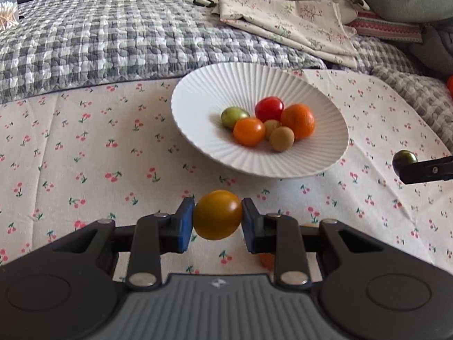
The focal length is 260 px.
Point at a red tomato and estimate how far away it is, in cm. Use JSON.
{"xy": [269, 108], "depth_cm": 30.4}
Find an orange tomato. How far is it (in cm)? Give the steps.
Location: (249, 132)
Edges: (232, 132), (265, 132)
Size in pixels = 265 - 232 = 33 px
Physical size ≈ 3.6 cm
Depth = focal length * physical size / size in pixels = 260 * 3.6 / 33 = 28.4 cm
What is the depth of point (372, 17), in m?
0.55
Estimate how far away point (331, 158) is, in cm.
24.6
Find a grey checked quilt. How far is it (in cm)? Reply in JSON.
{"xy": [100, 38], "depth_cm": 35.3}
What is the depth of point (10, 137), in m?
0.26
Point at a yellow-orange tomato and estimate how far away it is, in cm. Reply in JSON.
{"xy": [217, 214], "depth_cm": 13.3}
